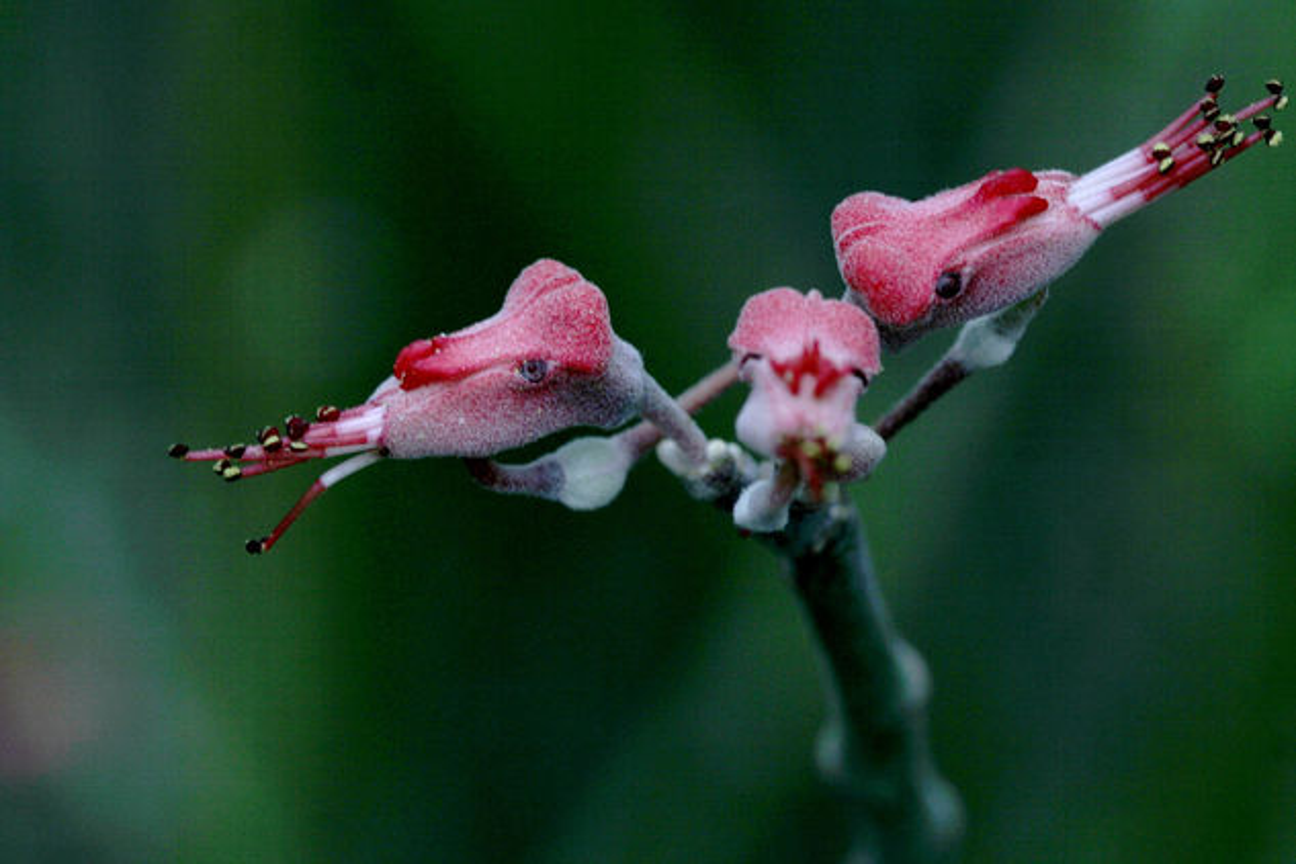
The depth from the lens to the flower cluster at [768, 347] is 9.2 cm.
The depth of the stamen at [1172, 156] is 10.1 cm.
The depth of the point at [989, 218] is 9.8 cm.
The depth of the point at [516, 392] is 9.7 cm.
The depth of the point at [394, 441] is 9.7 cm.
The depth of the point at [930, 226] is 9.9 cm.
